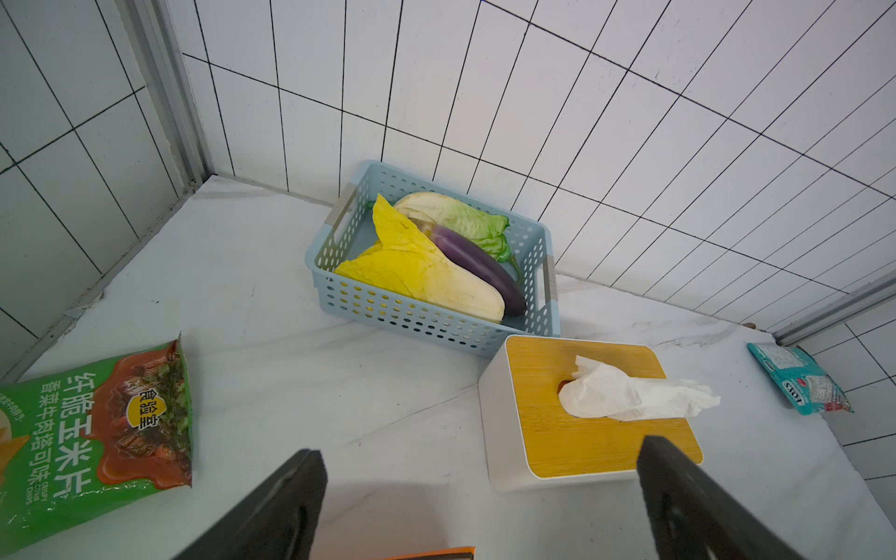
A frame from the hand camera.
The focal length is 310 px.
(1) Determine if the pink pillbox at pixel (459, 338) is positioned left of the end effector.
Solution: There isn't a pink pillbox in this view.
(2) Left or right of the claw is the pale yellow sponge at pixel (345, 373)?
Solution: This photo doesn't show any pale yellow sponge.
